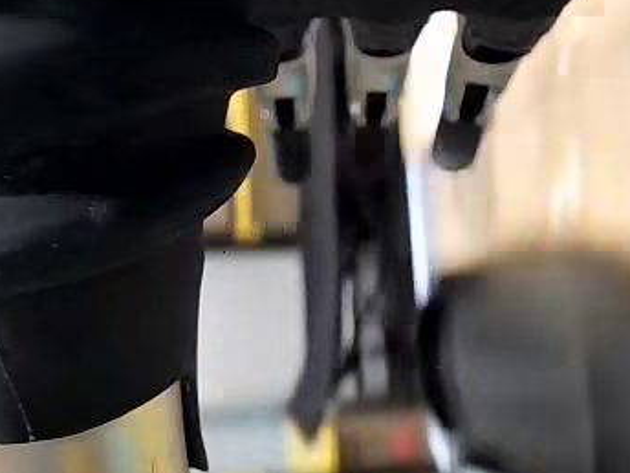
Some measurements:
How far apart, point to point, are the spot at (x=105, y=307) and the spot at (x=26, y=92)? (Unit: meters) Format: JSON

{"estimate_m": 0.026}

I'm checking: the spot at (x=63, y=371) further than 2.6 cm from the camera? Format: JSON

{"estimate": true}

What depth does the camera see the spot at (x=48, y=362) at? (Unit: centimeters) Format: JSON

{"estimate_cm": 6.1}

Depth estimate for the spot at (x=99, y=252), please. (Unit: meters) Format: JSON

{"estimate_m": 0.056}

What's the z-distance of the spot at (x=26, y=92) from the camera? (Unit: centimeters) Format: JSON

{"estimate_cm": 4.6}

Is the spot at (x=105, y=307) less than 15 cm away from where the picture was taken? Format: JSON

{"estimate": true}

